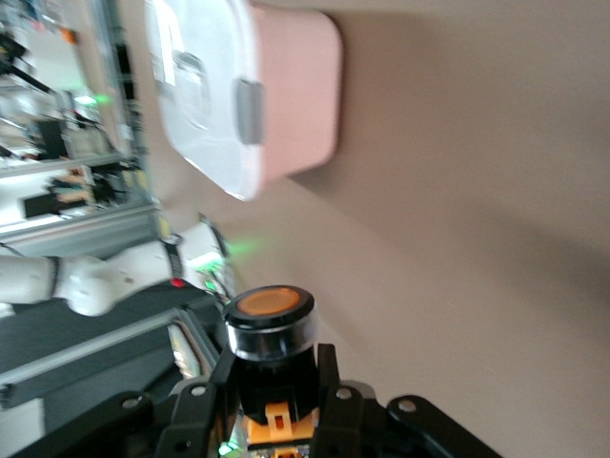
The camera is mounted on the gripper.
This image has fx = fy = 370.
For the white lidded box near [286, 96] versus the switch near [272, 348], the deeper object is the white lidded box.
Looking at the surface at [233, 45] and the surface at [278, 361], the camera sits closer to the surface at [278, 361].
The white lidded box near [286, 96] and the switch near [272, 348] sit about thirty-five centimetres from each other.
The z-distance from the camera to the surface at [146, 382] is two hundred four centimetres.
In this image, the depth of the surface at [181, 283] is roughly one hundred ten centimetres.
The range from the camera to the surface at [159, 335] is two hundred three centimetres.
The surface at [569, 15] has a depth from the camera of twenty-six centimetres.
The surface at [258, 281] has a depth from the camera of eighty-nine centimetres.
